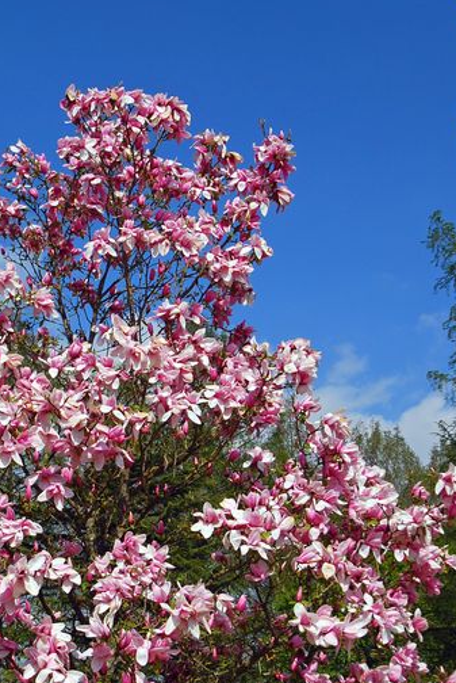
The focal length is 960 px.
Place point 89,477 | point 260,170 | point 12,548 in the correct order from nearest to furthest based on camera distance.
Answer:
1. point 12,548
2. point 89,477
3. point 260,170

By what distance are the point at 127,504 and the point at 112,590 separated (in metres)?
1.78

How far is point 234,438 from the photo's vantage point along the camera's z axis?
623 cm

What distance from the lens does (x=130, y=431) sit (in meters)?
5.39

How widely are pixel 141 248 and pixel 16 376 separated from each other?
1499 mm

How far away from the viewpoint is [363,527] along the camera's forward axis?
540cm

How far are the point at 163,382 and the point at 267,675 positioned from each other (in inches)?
70.2

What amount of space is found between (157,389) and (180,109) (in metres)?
2.81

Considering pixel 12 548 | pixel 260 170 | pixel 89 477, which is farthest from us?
pixel 260 170

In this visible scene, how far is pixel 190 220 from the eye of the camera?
268 inches

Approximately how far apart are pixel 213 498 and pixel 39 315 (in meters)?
1.76

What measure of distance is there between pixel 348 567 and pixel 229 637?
884mm

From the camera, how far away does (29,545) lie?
5.89 m

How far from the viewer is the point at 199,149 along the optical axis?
24.6 ft

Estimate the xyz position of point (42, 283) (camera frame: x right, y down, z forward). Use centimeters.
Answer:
(-139, -43, 718)

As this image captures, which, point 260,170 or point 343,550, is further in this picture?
point 260,170

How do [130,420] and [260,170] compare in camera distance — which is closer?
[130,420]

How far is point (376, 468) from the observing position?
19.2ft

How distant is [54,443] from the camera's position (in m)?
4.99

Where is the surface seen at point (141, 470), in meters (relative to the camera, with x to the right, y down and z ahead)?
(-0.56, 0.84, 6.16)

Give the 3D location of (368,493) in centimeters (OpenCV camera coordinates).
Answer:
(80, 86, 544)

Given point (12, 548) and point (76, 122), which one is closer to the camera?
point (12, 548)

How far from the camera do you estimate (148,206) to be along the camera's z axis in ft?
24.3
